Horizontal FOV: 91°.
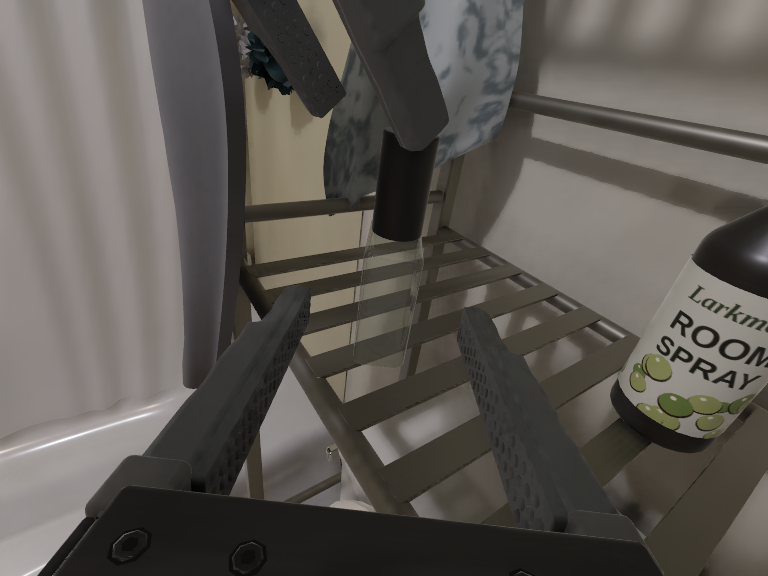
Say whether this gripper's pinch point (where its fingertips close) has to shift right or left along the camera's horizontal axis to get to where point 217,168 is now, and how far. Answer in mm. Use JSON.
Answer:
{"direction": "left", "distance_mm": 78}

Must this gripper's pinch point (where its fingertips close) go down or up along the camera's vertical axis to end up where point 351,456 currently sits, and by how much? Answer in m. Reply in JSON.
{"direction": "down", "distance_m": 0.066}

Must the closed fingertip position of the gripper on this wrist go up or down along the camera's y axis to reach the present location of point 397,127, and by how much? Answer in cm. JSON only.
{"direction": "up", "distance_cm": 6.4}

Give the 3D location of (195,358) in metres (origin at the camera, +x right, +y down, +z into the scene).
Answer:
(-0.140, 0.052, 0.281)

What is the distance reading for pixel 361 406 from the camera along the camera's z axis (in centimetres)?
19.4

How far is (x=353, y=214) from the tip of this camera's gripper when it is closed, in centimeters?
52.8

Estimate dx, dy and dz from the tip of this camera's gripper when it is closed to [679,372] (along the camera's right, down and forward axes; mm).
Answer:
(138, 28, 10)

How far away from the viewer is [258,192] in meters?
1.114

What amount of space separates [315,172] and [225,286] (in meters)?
0.606

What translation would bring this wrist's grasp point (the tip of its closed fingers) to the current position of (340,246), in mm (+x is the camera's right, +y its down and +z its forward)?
(-86, -93, 573)

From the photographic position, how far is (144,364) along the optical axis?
1.106 metres

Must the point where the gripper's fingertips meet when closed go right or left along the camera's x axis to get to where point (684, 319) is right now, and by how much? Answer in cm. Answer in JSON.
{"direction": "right", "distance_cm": 13.7}

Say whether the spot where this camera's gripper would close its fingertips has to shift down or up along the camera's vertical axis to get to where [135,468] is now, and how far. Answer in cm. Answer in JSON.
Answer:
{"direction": "down", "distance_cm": 2.1}

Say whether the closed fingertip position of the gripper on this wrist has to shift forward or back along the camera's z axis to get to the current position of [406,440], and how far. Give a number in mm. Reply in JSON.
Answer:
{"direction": "forward", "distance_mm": 196}

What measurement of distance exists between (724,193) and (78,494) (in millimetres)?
1385

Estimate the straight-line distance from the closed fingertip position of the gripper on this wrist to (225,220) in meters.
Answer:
0.094

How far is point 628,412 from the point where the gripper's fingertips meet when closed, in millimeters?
146

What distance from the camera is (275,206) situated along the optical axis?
314mm

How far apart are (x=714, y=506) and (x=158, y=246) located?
1137 millimetres

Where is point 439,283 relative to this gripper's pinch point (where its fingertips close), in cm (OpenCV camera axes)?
(4.6, -1.5, 14.7)
